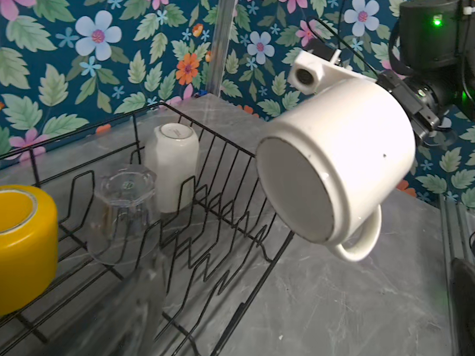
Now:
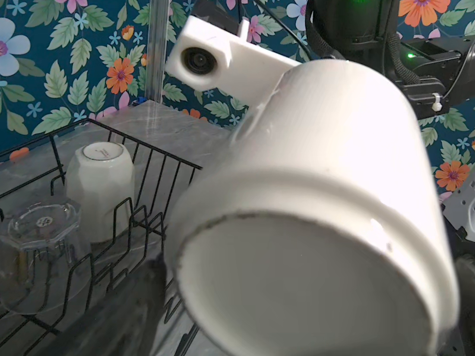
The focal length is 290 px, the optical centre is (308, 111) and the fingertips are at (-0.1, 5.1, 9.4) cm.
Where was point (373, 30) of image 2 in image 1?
[452, 49]
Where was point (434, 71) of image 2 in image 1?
out of view
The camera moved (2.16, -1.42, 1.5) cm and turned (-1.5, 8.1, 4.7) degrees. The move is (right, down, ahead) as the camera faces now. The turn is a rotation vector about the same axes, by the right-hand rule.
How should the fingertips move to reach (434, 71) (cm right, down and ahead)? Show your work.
Match in image 1: out of view, so can't triangulate
Depth by eye ~ 26.7 cm
Right of the camera ~ 11.7 cm
Down from the camera ~ -3.4 cm
From the fingertips = (right, down, depth) - fingertips = (11.7, -3.4, 26.7) - (-0.1, 5.1, 9.4) = (11.8, -8.5, 17.3) cm
Would closing now pinch that exact spot? no
